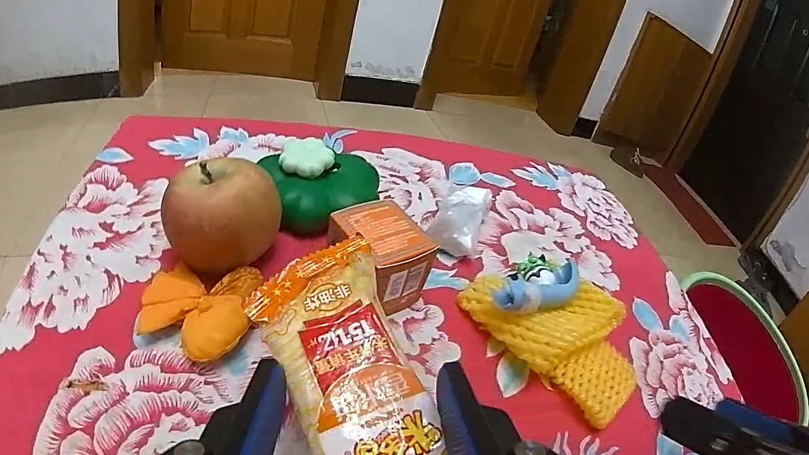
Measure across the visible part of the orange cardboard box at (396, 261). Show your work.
Actual size ≈ 6.5 cm
Opposite edges: (351, 206), (421, 292)
Apparent size = √((421 − 351)² + (292 − 206)²) = 111 px
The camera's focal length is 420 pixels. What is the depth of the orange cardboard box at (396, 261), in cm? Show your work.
Distance = focal length × actual size / apparent size = 420 × 6.5 / 111 = 24.6 cm
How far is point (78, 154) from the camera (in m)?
1.203
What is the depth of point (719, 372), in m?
0.265
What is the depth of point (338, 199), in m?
0.284
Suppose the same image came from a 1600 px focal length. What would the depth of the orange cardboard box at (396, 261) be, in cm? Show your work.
Distance = focal length × actual size / apparent size = 1600 × 6.5 / 111 = 93.7 cm
